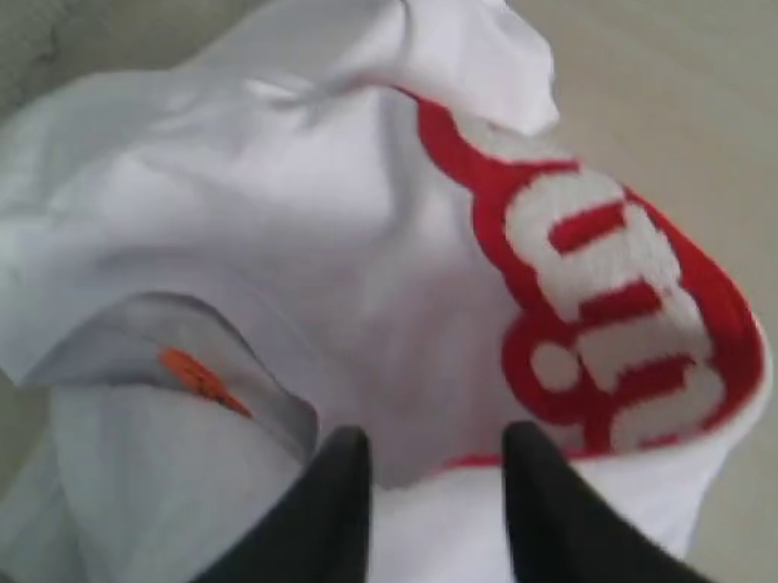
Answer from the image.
Q1. Compute the distance between the fingertips and the cloth seen at column 414, row 272.
A1. Roughly 16.2 cm

